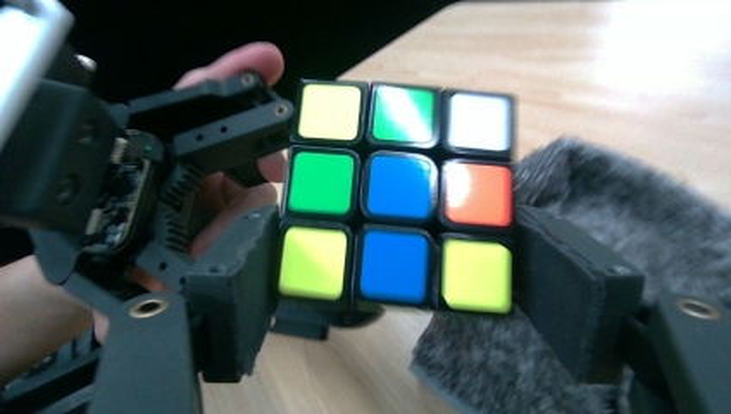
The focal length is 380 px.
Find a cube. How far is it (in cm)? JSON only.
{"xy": [397, 207], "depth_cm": 8.6}
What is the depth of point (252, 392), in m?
0.22
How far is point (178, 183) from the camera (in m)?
0.14
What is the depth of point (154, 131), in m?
0.15
